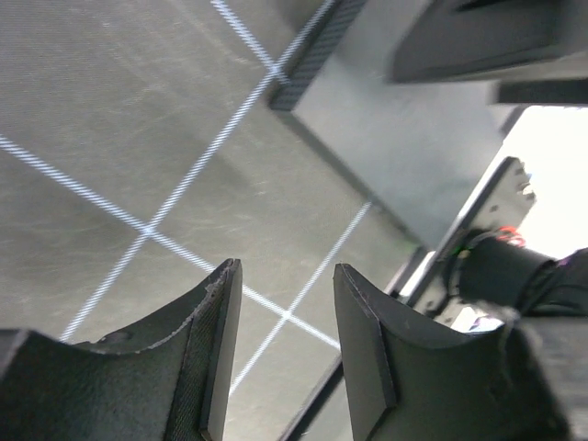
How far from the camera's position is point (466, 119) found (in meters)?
0.236

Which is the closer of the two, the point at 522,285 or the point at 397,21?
the point at 397,21

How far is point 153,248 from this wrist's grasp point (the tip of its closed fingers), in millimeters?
76

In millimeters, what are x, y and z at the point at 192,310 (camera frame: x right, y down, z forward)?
(-26, 22, 91)

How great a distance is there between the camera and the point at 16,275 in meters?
0.155

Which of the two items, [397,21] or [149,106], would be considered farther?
[397,21]

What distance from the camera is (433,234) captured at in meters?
0.255

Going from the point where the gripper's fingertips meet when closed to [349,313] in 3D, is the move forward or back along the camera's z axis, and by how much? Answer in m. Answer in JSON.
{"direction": "back", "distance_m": 0.043}

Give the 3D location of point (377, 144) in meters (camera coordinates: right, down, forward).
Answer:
(0.046, -0.044, 0.203)

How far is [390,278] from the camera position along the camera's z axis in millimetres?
286

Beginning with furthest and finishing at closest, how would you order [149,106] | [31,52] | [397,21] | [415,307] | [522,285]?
[415,307] > [522,285] > [397,21] > [149,106] > [31,52]

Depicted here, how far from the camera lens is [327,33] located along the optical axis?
0.186m

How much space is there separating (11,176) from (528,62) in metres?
0.186

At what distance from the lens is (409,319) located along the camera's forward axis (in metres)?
0.085

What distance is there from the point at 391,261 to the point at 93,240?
0.205 meters

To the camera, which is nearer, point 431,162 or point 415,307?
point 431,162

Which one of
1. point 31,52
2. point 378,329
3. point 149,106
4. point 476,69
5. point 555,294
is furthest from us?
point 555,294

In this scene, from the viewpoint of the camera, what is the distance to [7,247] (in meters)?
0.150

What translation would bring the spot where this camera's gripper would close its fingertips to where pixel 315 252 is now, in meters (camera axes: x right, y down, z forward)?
(0.017, 0.001, 0.088)

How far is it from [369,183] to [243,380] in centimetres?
15.3

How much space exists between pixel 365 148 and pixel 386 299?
118 mm

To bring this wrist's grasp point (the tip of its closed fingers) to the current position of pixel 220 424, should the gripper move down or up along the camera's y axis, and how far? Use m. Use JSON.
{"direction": "down", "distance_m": 0.041}

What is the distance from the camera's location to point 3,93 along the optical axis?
0.443 ft

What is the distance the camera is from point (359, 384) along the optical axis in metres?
0.093

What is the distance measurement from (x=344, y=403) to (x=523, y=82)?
26.4 cm

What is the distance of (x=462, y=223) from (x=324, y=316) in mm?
143

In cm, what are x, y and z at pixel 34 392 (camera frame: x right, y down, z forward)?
(-2.5, 1.6, 3.4)
